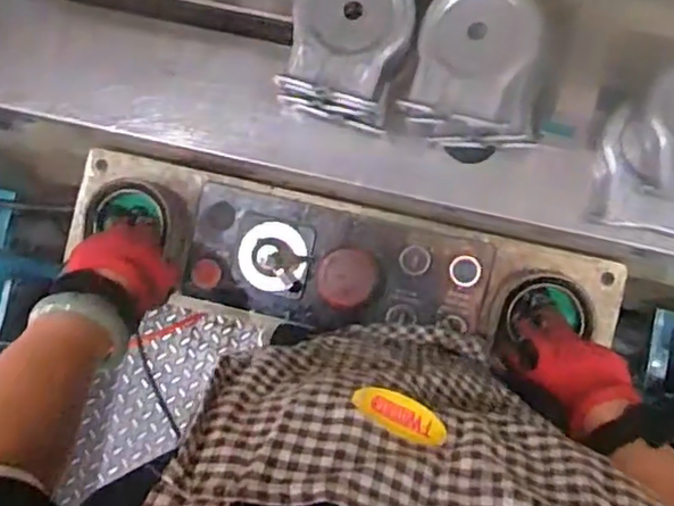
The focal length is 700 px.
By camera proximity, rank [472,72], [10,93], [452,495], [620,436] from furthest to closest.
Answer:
[10,93] > [472,72] > [620,436] > [452,495]

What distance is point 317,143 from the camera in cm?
68.4

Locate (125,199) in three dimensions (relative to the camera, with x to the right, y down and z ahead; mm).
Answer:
(-207, -52, 684)

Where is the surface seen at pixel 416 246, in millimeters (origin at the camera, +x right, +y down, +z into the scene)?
(77, -7, 676)

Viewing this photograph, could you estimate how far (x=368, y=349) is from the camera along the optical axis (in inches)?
17.44

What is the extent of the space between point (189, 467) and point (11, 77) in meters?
0.52

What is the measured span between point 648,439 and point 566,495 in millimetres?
219

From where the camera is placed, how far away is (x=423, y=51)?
0.57m

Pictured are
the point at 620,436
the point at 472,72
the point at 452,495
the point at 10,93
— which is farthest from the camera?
the point at 10,93

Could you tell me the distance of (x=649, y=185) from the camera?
0.58 meters

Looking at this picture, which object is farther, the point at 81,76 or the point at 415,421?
the point at 81,76

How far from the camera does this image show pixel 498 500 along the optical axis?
0.29 metres

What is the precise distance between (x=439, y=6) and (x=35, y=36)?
38.5 centimetres

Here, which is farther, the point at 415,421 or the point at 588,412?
the point at 588,412

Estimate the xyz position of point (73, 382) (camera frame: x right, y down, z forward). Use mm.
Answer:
(-179, 88, 474)

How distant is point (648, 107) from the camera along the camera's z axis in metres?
0.59

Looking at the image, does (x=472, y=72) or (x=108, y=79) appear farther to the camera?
(x=108, y=79)

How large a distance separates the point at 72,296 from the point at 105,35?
0.28m

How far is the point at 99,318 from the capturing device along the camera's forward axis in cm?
51.4

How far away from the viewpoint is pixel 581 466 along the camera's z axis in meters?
0.32

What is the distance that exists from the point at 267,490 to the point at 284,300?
1.357 feet

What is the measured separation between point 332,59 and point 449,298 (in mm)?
256

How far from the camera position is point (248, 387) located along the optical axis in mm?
344
